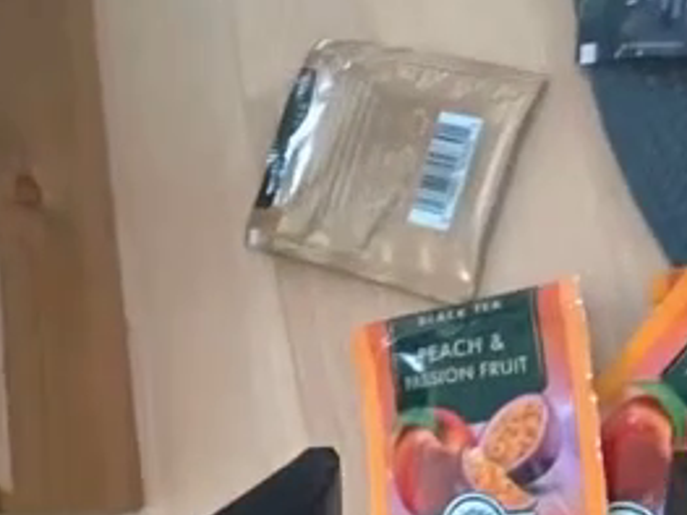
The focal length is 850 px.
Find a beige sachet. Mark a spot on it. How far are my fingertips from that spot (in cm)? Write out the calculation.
Where the fingertips would meet: at (513, 506), depth ≈ 10.9 cm
Beige sachet: at (390, 158), depth ≈ 23.2 cm
Ahead = object depth − fingertip depth = 23.2 − 10.9 = 12.3 cm
Right of the fingertips ≈ -2.2 cm
Down from the fingertips ≈ -7.4 cm
Straight-line distance = √(ahead² + right² + down²) = √(12.3² + (-2.2)² + (-7.4)²) = 14.5 cm
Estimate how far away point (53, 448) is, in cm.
22.6
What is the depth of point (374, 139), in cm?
23.5
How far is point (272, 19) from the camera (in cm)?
26.1
